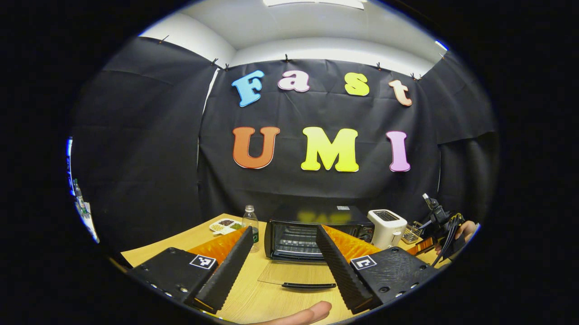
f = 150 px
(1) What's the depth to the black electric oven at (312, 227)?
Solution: About 36.0 centimeters.
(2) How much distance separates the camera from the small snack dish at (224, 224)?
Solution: It's 61.6 centimeters away.
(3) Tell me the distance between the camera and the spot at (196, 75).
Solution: The camera is 71.5 centimeters from the spot at (196, 75).
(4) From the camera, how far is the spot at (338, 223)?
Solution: The camera is 36.6 centimeters from the spot at (338, 223).
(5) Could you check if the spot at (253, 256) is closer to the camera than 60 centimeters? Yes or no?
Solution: Yes.
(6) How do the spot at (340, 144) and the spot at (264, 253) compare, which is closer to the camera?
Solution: Pretty sure it's the spot at (264, 253).
